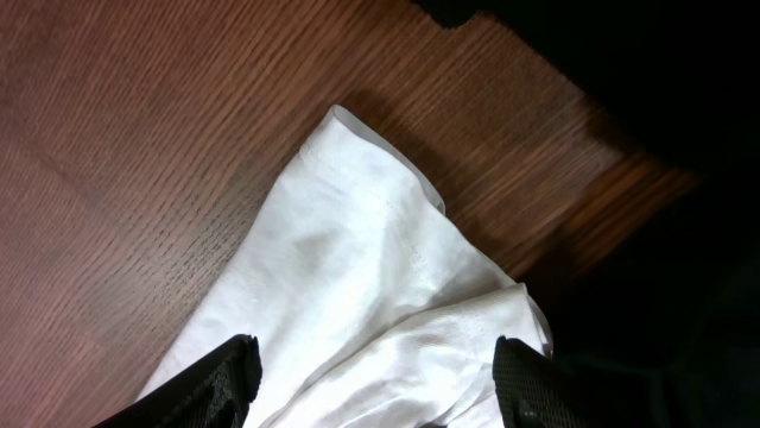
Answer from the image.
how far till the fingertips are even with the white cloth at (375, 304)
Report lengths in cm.
=> 7.5
Does the ray from the fingers go within 2 centimeters of the white cloth at (375, 304)?
=> No.
